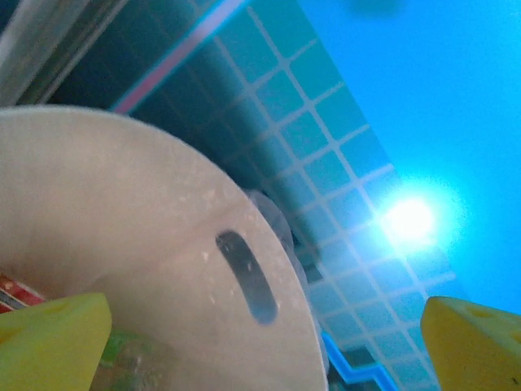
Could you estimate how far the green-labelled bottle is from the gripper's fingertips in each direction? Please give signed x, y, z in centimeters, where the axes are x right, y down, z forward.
(-12.8, 11.6, 19.6)
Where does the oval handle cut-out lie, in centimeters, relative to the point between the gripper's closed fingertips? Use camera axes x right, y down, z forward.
(-1.4, 3.7, 18.2)
